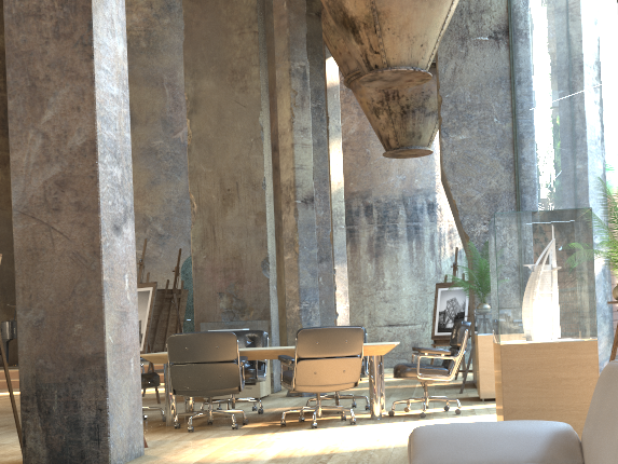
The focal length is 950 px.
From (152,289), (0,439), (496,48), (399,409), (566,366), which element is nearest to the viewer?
(566,366)

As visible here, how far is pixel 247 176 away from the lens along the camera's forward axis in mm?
13357

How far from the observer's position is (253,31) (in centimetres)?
1354

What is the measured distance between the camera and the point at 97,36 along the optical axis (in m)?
6.53

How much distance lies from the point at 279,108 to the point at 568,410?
25.0 ft

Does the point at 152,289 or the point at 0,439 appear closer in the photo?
the point at 0,439

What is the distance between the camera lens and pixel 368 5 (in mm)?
10495

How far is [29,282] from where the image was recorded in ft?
20.8

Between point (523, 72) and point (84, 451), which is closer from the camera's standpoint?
point (84, 451)

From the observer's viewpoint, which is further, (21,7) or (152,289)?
(152,289)

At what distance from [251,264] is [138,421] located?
21.5 feet

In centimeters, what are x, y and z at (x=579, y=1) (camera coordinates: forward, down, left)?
(2756, -647, -766)

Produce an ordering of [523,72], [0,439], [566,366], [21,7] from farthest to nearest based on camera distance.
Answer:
1. [523,72]
2. [0,439]
3. [21,7]
4. [566,366]

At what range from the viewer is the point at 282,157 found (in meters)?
12.6

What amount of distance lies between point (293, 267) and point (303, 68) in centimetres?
259

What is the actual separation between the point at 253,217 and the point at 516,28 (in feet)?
48.4

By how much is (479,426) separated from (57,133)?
13.5 ft

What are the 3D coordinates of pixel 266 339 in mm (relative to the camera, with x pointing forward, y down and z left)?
(10345, 1179, 462)

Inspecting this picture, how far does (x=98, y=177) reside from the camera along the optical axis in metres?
6.35

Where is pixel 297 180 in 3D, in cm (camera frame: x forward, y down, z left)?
(1235, -65, 15)

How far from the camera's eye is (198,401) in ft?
39.4

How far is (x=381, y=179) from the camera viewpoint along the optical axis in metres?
19.6

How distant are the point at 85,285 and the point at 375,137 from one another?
13.9 metres
